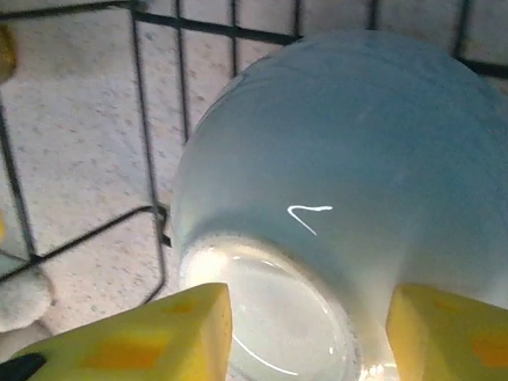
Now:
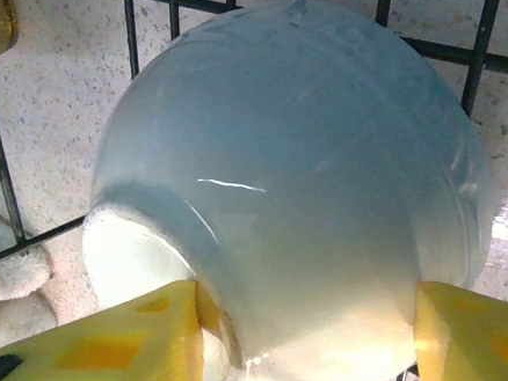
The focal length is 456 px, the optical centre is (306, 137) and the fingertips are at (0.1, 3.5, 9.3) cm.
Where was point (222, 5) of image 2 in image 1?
[226, 26]
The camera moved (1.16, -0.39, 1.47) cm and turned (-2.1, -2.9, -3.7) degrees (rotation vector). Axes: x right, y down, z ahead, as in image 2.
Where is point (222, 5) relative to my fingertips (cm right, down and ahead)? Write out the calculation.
Same point in image 1: (226, 26)
Lens distortion: small
Corrected for the turn = (226, 26) rotated by (2.1, 2.9, 3.7) degrees = (257, 5)
Disparity in x = 257 - 222 = 35 px
Pixels from centre = 257 - 306 = -49 px
Depth = (focal length * move right - pixels from centre * move ahead) / disparity = (456 * 1.16 - (-49) * 1.47) / 35 = (528.96 - (-72.03)) / 35 = 600.99 / 35 = 17.2 cm
Right of the camera = (x - centre x) * depth / focal length = (222 - 306) * 17.2 / 456 = -3.2 cm
Down from the camera = (y - centre y) * depth / focal length = (5 - 137) * 17.2 / 456 = -5.0 cm
Offset = (right, down, depth) - fingertips = (-3.2, -5.0, 17.2) - (0.1, 3.5, 9.3) = (-3.3, -8.5, 7.9) cm
Between the fingers? no
